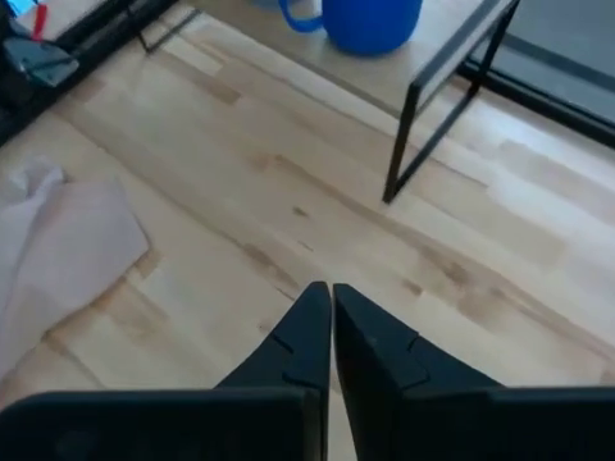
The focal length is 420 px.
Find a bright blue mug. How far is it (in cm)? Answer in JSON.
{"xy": [369, 24], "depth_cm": 32.8}
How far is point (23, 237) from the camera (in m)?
0.394
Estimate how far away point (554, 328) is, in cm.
40.0
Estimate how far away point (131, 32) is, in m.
0.590
